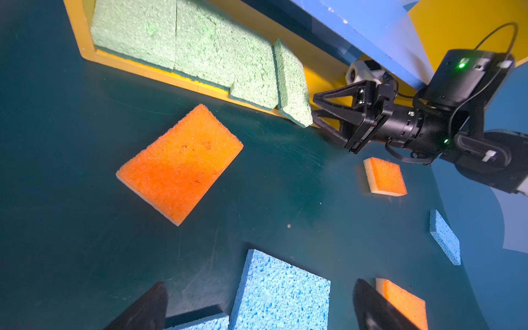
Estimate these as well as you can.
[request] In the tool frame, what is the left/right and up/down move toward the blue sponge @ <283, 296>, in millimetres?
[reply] 27 to the right, then 112 down
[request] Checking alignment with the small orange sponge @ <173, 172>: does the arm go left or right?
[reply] left
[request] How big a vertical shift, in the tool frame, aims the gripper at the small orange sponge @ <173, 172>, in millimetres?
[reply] 13 up
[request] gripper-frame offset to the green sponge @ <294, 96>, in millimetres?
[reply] 54 to the right, then 66 up, then 233 forward
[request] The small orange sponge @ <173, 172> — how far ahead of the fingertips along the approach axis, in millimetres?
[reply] 101
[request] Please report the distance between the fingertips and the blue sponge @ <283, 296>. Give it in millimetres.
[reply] 133
